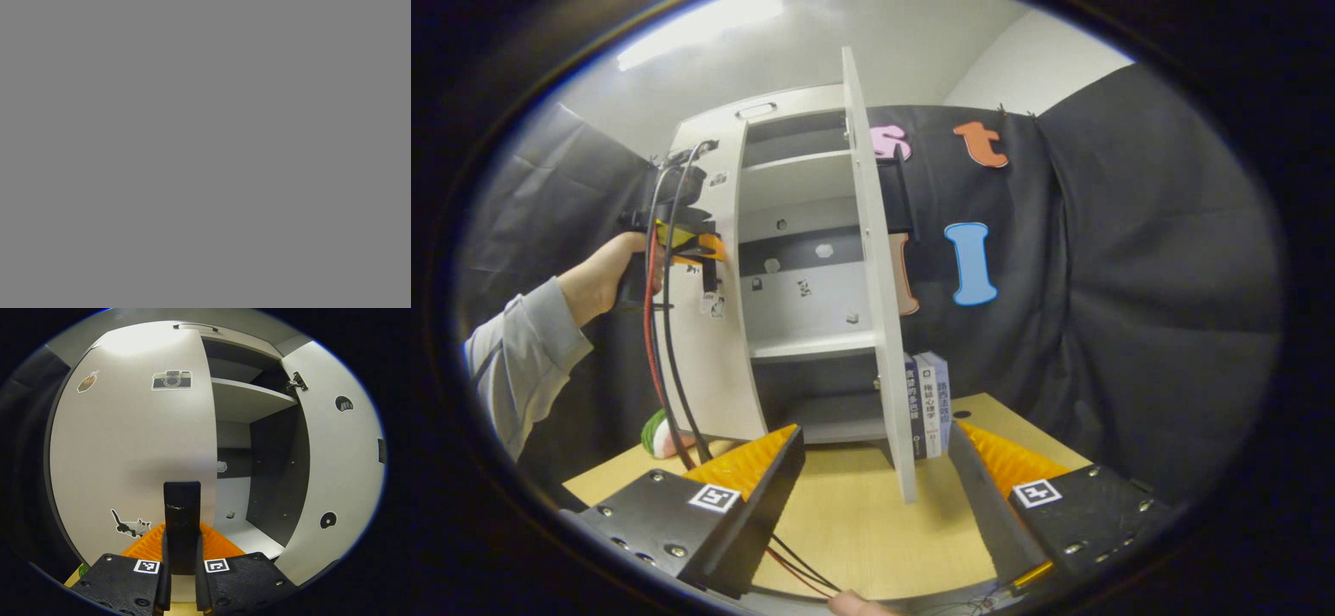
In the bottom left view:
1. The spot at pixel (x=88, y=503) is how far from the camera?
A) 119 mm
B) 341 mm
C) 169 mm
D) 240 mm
A
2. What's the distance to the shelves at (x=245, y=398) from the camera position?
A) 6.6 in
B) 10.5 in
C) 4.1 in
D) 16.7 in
B
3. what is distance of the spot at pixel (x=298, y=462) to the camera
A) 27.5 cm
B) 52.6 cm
A
